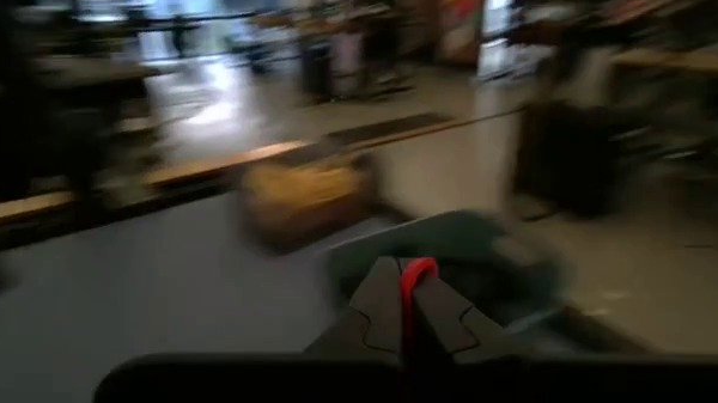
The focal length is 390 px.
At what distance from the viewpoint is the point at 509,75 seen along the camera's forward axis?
157.83 inches

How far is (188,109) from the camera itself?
3626mm

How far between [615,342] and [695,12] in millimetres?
2781

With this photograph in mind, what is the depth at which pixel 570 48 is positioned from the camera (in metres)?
2.538

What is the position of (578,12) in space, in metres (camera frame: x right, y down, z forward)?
(1.374, -1.183, 2.421)

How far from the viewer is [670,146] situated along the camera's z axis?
88.72 inches

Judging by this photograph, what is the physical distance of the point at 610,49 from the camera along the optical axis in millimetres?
2464

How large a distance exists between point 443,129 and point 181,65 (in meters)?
2.679

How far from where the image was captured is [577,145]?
2054 millimetres

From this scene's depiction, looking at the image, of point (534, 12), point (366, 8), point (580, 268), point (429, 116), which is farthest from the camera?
point (366, 8)

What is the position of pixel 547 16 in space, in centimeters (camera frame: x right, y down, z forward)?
(128.5, -126.4, 264.3)

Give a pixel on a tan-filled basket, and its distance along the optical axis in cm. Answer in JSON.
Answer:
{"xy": [305, 197], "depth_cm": 50.5}

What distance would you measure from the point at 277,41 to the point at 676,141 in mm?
3577

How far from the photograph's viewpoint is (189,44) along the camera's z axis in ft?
12.774

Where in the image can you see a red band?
(418, 274)

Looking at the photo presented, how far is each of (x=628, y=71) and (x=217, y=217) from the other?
276.3 cm

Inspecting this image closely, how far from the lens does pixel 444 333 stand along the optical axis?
2.55 inches

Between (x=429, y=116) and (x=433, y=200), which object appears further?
(x=429, y=116)

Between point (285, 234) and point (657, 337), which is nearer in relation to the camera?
point (285, 234)
